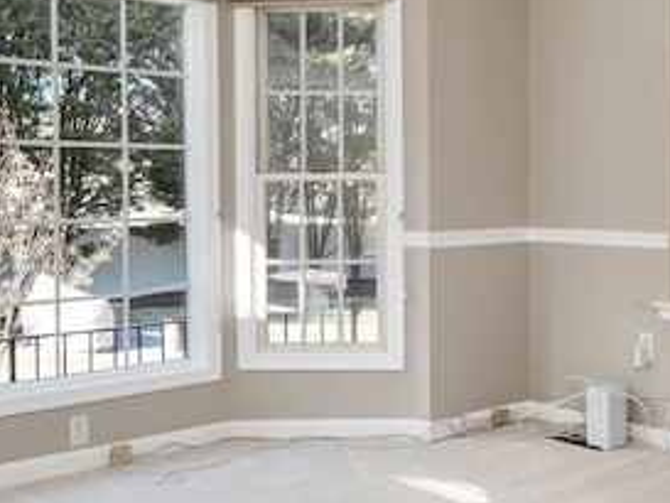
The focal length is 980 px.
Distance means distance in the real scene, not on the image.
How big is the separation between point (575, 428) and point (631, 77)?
1.73 meters

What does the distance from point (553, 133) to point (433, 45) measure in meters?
0.80

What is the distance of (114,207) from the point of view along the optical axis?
4528mm

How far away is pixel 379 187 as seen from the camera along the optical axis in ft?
15.6

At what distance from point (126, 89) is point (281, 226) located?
0.95 metres

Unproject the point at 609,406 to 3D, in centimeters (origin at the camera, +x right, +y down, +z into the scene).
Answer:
(125, 70, 436)

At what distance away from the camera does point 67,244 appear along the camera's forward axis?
4434 millimetres

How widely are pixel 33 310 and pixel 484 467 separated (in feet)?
6.70

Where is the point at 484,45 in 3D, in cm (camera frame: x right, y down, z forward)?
(75, -103, 476)

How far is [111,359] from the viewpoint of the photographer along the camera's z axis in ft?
15.1

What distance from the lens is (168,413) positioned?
15.2 ft

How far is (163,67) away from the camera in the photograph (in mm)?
4623

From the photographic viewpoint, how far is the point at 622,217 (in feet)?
14.9

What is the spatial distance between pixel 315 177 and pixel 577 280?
140cm

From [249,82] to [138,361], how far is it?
4.59 feet

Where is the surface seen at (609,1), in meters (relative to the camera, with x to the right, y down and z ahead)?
(1.32, -1.21, 4.53)

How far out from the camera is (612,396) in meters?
4.38

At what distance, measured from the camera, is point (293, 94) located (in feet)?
15.6
